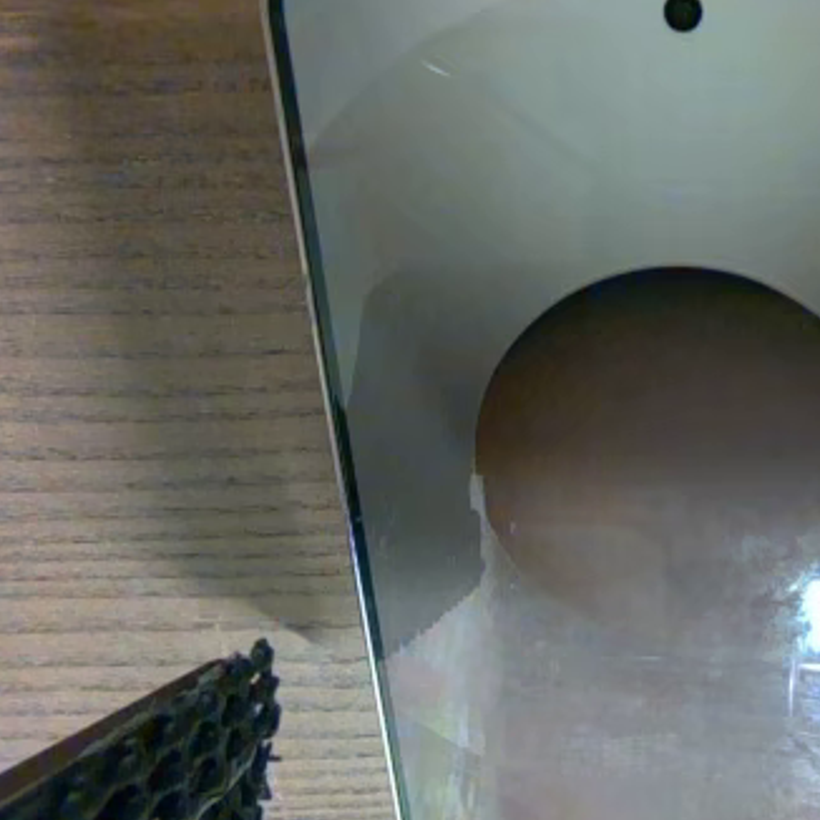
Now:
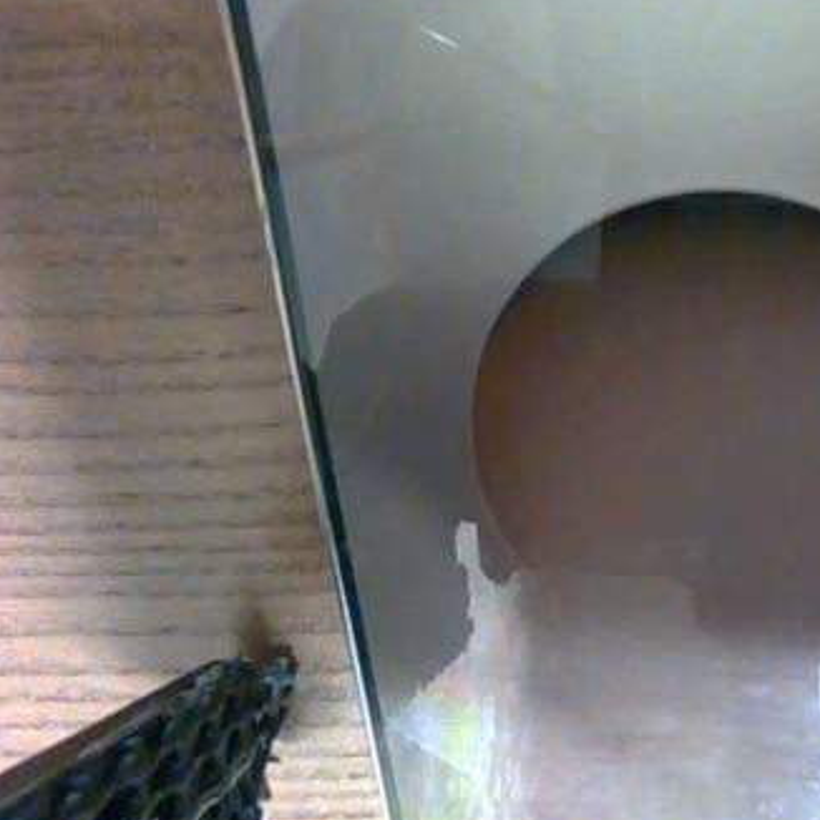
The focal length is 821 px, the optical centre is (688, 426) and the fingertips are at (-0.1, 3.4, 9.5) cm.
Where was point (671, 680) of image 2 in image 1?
[640, 665]
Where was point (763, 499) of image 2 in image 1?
[718, 513]
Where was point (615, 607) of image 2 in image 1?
[593, 601]
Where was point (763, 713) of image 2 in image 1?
[718, 693]
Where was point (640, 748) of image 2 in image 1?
[612, 724]
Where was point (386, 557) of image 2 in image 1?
[400, 553]
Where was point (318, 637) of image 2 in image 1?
[335, 630]
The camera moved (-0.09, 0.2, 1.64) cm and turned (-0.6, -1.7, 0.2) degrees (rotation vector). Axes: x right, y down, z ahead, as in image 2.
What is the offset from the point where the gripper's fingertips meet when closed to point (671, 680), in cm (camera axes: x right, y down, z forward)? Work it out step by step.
Same point in image 1: (640, 665)
Lens distortion: small
Corrected for the turn = (640, 665) rotated by (0.6, 1.7, -0.2) degrees = (665, 656)
Shift in y = 656 - 680 = -24 px
Pixels from centre = 656 - 426 = 230 px
Depth = (focal length · move down - pixels from centre · move ahead) / shift = (821 · 0.2 - 230 · 1.64) / (-24) = (164.2 - 377.2) / (-24) = -213 / (-24) = 8.9 cm
Right of the camera = (x - centre x) · depth / focal length = (671 - 688) · 8.9 / 821 = -0.2 cm
Down from the camera = (y - centre y) · depth / focal length = (680 - 426) · 8.9 / 821 = 2.8 cm
From the fingertips = (right, down, depth) - fingertips = (-0.2, 2.8, 8.9) - (-0.1, 3.4, 9.5) = (-0.1, -0.6, -0.6) cm
Would the fingertips close on that exact spot? yes
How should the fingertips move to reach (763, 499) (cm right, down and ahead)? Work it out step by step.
Same point in image 1: (718, 513)
Lens distortion: small
Corrected for the turn = (718, 513) rotated by (0.6, 1.7, -0.2) degrees = (743, 504)
Shift in x = 743 - 763 = -20 px
Pixels from centre = 743 - 688 = 55 px
Depth = (focal length · move right - pixels from centre · move ahead) / shift = (821 · (-0.09) - 55 · 1.64) / (-20) = (-73.89 - 90.2) / (-20) = -164.09 / (-20) = 8.2 cm
Right of the camera = (x - centre x) · depth / focal length = (763 - 688) · 8.2 / 821 = 0.7 cm
Down from the camera = (y - centre y) · depth / focal length = (499 - 426) · 8.2 / 821 = 0.7 cm
From the fingertips = (right, down, depth) - fingertips = (0.7, 0.7, 8.2) - (-0.1, 3.4, 9.5) = (0.8, -2.7, -1.3) cm
Would the fingertips close on that exact spot? no
